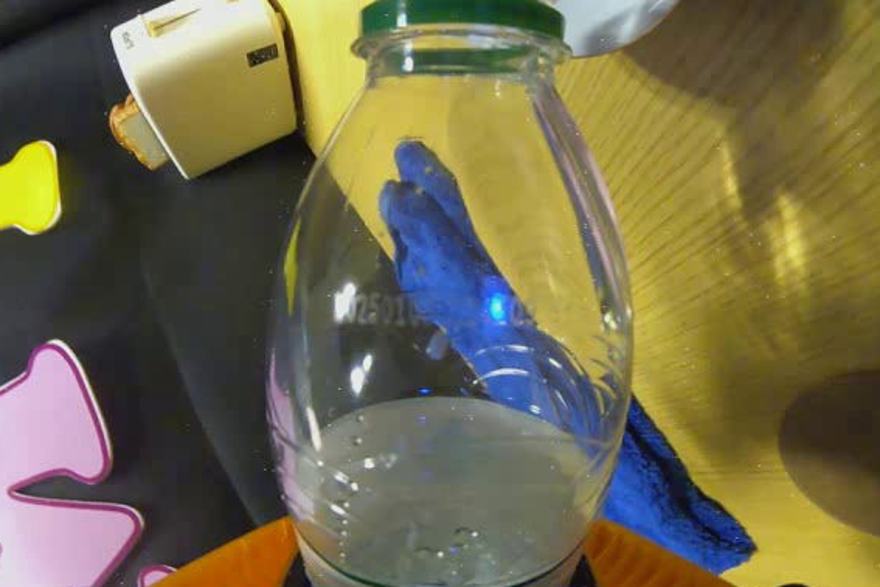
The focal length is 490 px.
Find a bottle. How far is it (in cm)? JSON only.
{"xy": [449, 353], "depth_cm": 7.1}
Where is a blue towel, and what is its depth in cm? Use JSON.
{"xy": [457, 286], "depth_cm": 7.0}
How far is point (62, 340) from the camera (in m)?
0.335
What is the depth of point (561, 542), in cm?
7.9
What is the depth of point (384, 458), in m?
0.072
